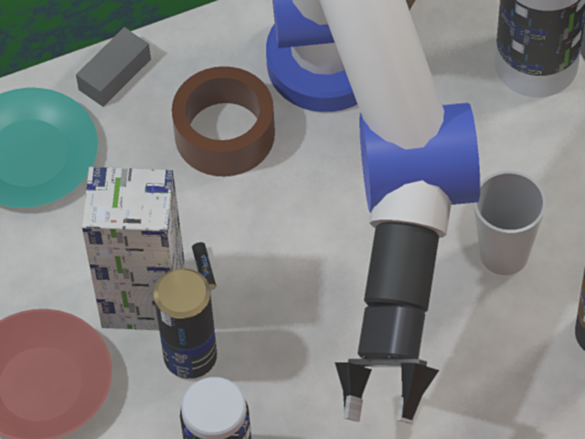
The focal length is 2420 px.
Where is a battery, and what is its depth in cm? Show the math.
Location: (204, 263)
Edges: (197, 242), (210, 290)
Apparent span = √((210 − 197)² + (290 − 242)²) = 50 px
Actual span ≈ 5.2 cm
Depth = focal length × actual span ÷ apparent span = 2420 × 5.2 ÷ 50 = 251.7 cm
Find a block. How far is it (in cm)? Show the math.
Location: (113, 67)
Edges: (86, 94), (141, 38)
Apparent span = √((141 − 86)² + (94 − 38)²) = 78 px
Actual span ≈ 8.3 cm
Depth = focal length × actual span ÷ apparent span = 2420 × 8.3 ÷ 78 = 257.5 cm
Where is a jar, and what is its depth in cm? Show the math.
Location: (215, 411)
Edges: (181, 407), (248, 407)
Apparent span = 248 − 181 = 67 px
Actual span ≈ 6.1 cm
Depth = focal length × actual span ÷ apparent span = 2420 × 6.1 ÷ 67 = 220.3 cm
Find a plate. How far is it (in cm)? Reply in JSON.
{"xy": [50, 374], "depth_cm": 236.5}
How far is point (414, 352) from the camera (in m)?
2.23
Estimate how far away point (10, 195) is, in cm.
246.2
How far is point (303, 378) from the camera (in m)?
2.36
